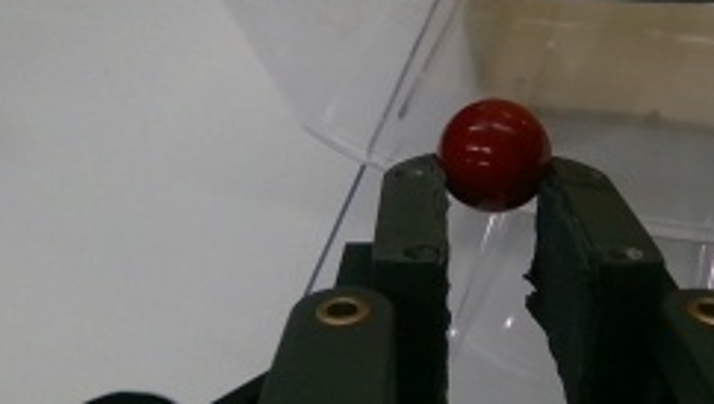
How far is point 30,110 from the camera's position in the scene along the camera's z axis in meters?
0.377

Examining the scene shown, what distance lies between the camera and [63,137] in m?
0.353

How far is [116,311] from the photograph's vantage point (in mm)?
271

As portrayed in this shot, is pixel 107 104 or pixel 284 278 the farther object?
pixel 107 104

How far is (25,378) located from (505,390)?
0.602ft

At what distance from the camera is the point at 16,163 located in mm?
351

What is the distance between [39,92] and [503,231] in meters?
0.287

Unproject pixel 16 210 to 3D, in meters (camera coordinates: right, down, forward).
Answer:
(-0.160, 0.004, 0.327)

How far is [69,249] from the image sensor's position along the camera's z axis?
30.1 cm

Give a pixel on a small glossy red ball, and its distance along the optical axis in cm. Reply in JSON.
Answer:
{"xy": [494, 154], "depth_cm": 9.6}

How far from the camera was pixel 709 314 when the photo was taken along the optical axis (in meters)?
0.068

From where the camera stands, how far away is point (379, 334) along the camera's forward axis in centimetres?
6.7

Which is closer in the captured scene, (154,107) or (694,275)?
(694,275)

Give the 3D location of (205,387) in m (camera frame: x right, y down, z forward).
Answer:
(-0.052, 0.065, 0.237)

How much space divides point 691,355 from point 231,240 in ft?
0.755

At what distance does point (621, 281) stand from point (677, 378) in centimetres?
1.2

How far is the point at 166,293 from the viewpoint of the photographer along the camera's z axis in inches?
10.56

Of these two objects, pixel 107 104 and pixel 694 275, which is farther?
pixel 107 104

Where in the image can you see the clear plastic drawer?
(258, 25)
